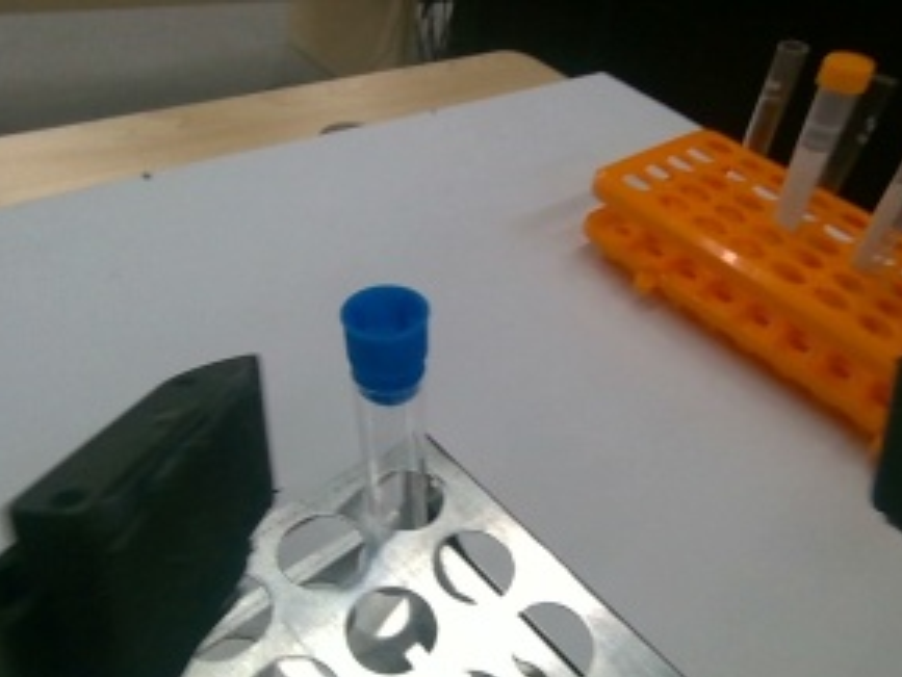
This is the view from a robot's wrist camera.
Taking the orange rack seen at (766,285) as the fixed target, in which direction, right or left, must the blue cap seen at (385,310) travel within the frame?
right
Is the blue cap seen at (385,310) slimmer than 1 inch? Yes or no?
yes
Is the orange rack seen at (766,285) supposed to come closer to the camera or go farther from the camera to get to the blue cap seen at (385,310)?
closer
